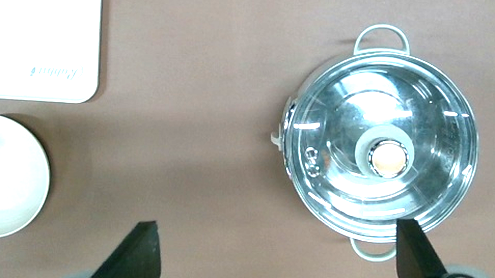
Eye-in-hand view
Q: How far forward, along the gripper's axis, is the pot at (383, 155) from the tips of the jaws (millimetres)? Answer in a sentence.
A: The fingertips would draw even with the pot at (383, 155) after a forward move of 297 millimeters.
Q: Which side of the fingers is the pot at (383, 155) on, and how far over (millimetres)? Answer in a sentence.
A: The side-to-side move that centers the gripper on the pot at (383, 155) is 105 millimeters right.
